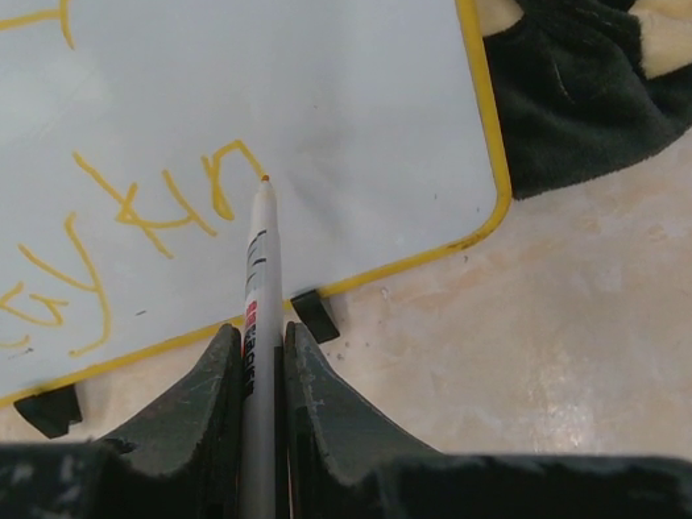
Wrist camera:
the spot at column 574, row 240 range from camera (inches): 11
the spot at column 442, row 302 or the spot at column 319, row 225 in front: spot at column 319, row 225
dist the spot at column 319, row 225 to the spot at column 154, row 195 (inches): 3
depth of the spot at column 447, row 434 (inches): 11
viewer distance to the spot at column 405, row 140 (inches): 9
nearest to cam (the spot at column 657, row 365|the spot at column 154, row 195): spot at column 154, row 195
